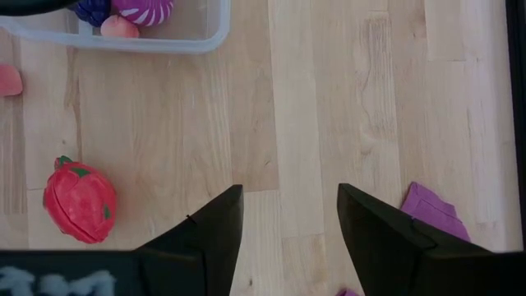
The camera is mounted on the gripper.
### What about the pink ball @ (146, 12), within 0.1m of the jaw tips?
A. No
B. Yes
A. No

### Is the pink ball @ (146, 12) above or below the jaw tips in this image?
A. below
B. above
B. above

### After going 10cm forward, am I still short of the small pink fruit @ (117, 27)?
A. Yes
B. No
A. Yes

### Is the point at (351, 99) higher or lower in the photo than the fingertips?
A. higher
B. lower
A. higher

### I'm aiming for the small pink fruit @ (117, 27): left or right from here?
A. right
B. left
B. left

